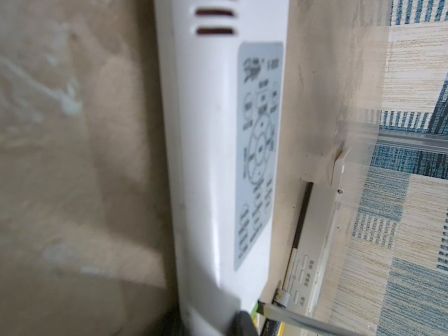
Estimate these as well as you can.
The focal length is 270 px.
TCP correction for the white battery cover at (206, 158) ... 0 cm right, then 6 cm up.
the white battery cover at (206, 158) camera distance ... 6 cm.
